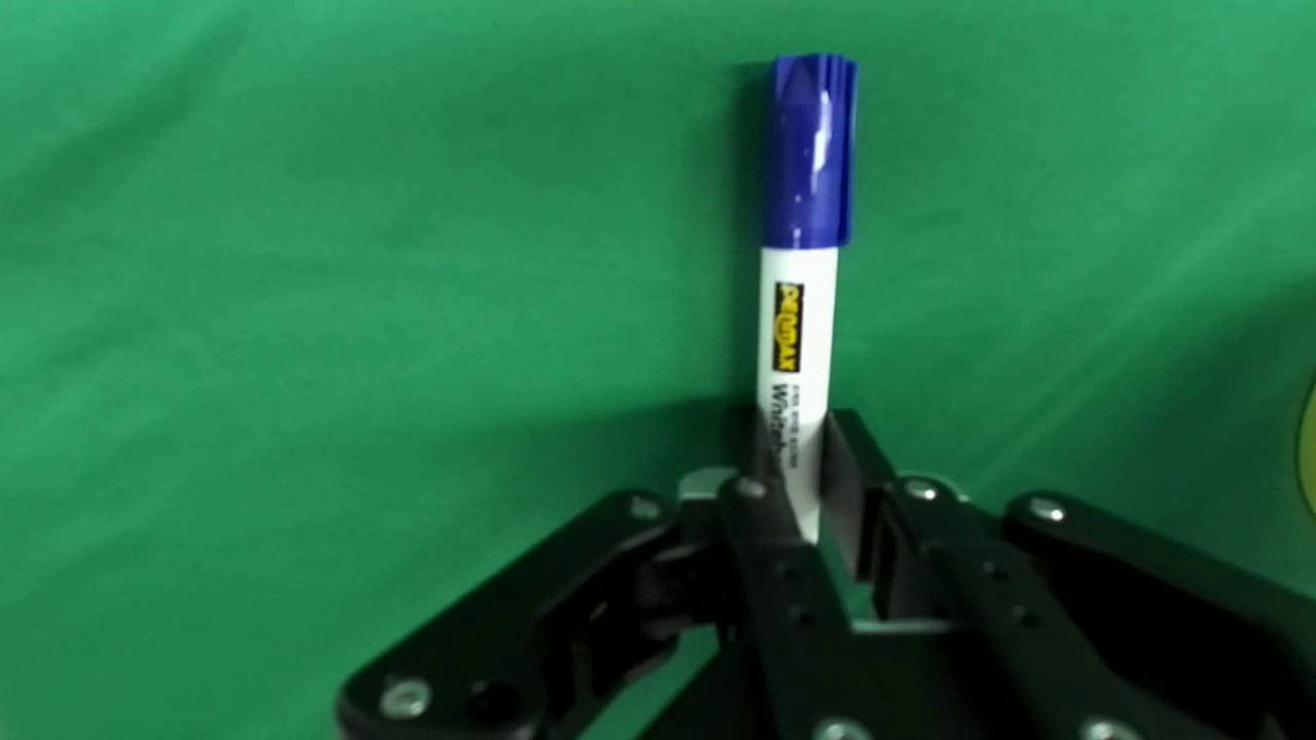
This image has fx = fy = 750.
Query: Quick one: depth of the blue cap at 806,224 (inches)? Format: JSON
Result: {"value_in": 5.8}
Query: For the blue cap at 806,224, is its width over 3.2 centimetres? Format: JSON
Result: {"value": false}
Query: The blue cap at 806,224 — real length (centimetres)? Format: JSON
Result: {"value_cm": 3.6}
